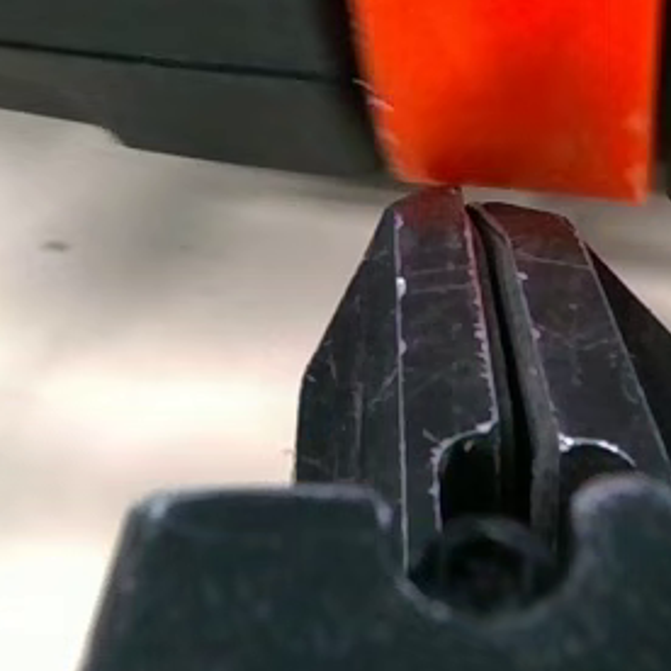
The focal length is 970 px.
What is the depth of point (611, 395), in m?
0.065
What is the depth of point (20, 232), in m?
0.139
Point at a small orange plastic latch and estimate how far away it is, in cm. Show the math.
Location: (506, 10)
Edges: (356, 17), (662, 17)
Size in the image = 662 - 356 = 306 px
Physical size ≈ 2.8 cm
Distance from the camera = focal length * physical size / size in the image = 970 * 2.8 / 306 = 8.9 cm
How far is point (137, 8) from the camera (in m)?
0.101
